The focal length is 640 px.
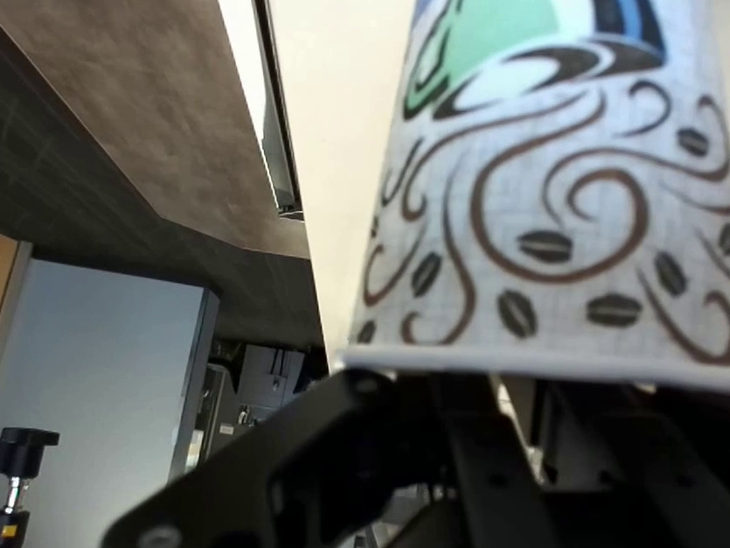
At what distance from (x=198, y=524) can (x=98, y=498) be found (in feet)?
17.605

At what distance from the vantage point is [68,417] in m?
4.974

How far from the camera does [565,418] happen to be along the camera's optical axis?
11.7 centimetres

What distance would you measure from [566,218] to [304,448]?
55mm

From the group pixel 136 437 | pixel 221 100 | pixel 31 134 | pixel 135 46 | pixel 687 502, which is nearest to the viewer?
pixel 687 502

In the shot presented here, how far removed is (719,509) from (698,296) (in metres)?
0.031

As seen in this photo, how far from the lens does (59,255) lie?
5.581 meters

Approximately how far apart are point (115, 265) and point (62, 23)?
3.818 m

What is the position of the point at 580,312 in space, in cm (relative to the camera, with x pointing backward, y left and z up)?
(-9.5, -3.2, -0.6)

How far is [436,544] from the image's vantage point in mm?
84

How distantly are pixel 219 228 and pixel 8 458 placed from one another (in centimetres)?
367.2

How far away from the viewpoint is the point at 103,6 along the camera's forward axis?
1.849m

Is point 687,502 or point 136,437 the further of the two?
point 136,437

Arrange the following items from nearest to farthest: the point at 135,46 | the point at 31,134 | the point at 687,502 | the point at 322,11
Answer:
1. the point at 687,502
2. the point at 322,11
3. the point at 135,46
4. the point at 31,134

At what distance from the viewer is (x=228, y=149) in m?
2.753

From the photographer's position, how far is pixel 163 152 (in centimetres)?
293.9

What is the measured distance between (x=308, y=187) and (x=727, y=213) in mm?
307

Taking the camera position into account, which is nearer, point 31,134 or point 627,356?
point 627,356

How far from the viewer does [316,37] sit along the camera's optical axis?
0.240 metres

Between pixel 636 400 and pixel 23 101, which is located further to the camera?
pixel 23 101

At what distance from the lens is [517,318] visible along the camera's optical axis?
0.096 meters

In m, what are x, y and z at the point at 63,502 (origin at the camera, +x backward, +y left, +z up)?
(-4.775, 2.240, -1.693)

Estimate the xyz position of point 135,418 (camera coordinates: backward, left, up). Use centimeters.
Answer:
(-499.9, 178.9, -112.7)
